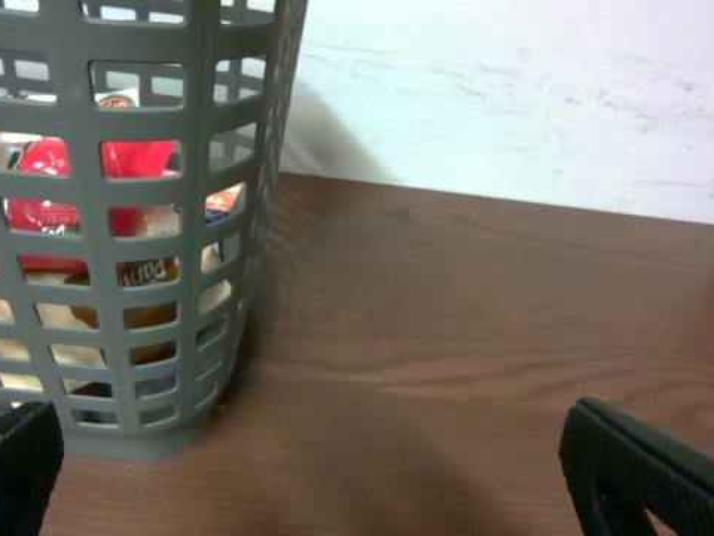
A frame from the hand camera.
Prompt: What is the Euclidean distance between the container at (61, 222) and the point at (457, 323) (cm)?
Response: 31.7

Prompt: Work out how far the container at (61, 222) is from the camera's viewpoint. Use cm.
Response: 15.5

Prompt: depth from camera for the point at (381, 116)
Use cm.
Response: 57.9

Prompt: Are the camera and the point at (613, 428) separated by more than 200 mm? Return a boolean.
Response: False

